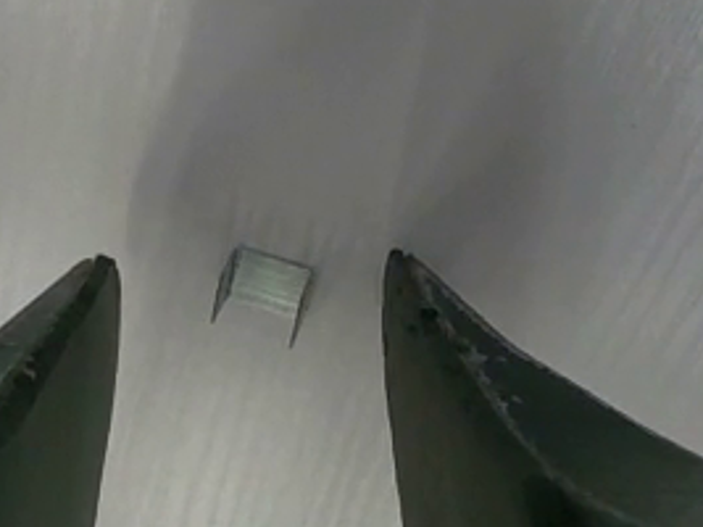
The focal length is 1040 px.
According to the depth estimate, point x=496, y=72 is 0.134 meters from the camera.
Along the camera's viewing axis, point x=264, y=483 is 0.175 meters out.
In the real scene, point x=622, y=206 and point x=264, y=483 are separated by 0.076 meters, point to point.
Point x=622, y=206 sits 0.140 meters from the camera.
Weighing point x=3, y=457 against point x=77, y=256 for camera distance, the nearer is point x=3, y=457.
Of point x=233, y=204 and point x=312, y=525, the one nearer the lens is point x=233, y=204.
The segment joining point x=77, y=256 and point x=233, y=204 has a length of 0.029 meters.
